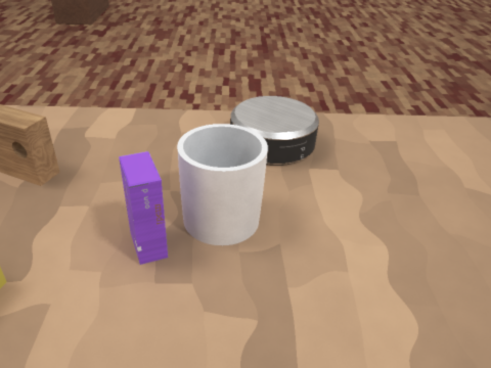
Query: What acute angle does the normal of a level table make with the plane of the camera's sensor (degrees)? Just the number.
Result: 36
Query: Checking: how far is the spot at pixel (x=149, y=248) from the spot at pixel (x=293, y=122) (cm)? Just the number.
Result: 18.5
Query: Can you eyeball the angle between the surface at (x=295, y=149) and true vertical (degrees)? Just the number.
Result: 0
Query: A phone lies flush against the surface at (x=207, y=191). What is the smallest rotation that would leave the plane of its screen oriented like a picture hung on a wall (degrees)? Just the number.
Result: 1
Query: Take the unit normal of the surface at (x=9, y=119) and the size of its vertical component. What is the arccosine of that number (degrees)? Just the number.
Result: 2
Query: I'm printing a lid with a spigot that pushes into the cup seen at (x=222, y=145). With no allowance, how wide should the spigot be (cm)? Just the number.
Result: 5.5
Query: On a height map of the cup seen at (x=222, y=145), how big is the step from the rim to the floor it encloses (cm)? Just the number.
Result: 6.5
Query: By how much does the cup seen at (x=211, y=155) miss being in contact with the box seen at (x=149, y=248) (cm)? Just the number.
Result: 1.9
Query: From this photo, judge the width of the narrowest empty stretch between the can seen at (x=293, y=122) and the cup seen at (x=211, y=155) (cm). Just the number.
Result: 5.2
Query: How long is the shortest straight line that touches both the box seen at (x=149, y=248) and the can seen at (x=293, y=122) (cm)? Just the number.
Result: 11.8
